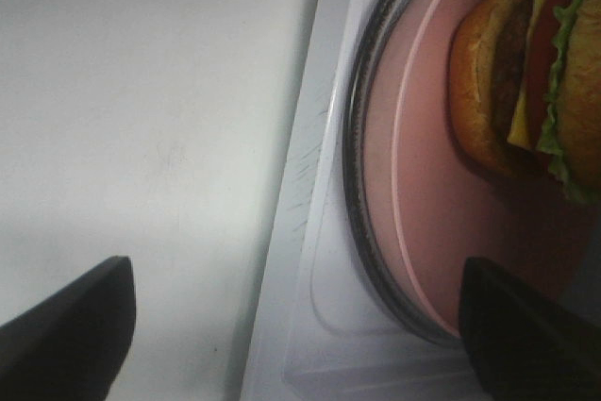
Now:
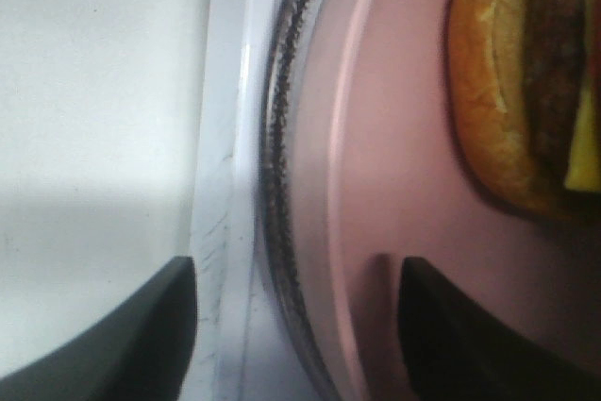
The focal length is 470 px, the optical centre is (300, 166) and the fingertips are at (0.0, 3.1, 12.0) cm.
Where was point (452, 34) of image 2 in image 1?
[453, 57]
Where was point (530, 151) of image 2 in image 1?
[491, 125]
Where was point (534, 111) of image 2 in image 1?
[495, 102]
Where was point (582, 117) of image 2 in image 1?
[519, 105]
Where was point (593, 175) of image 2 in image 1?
[524, 136]
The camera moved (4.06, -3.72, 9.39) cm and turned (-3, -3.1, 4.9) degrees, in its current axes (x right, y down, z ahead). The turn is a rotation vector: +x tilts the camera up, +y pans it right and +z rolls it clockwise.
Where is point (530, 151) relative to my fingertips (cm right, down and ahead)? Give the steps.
In image 1: (491, 125)
Lens distortion: small
With the camera's turn undone = (491, 125) rotated by (3, 3.1, -4.9) degrees = (517, 81)
Disparity in y = 81 - 151 = -70 px
Pixels from centre = 81 - 166 = -85 px
Depth = (focal length · move down - pixels from centre · move ahead) / disparity = (470 · (-3.72) - (-85) · 9.39) / (-70) = (-1748.4 - (-798.15)) / (-70) = -950.25 / (-70) = 13.6 cm
Right of the camera = (x - centre x) · depth / focal length = (530 - 300) · 13.6 / 470 = 6.7 cm
Down from the camera = (y - centre y) · depth / focal length = (151 - 166) · 13.6 / 470 = -0.4 cm
From the fingertips = (right, down, depth) - fingertips = (6.7, -0.4, 13.6) - (0.0, 3.1, 12.0) = (6.7, -3.5, 1.6) cm
If I closed now, would that point be between the fingertips? no
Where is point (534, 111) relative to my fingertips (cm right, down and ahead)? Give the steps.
In image 1: (495, 102)
Lens distortion: small
With the camera's turn undone = (495, 102) rotated by (3, 3.1, -4.9) degrees = (520, 57)
Disparity in y = 57 - 111 = -54 px
Pixels from centre = 57 - 166 = -109 px
Depth = (focal length · move down - pixels from centre · move ahead) / disparity = (470 · (-3.72) - (-109) · 9.39) / (-54) = (-1748.4 - (-1023.51)) / (-54) = -724.89 / (-54) = 13.4 cm
Right of the camera = (x - centre x) · depth / focal length = (534 - 300) · 13.4 / 470 = 6.7 cm
Down from the camera = (y - centre y) · depth / focal length = (111 - 166) · 13.4 / 470 = -1.6 cm
From the fingertips = (right, down, depth) - fingertips = (6.7, -1.6, 13.4) - (0.0, 3.1, 12.0) = (6.7, -4.7, 1.4) cm
If I closed now, would that point be between the fingertips? no
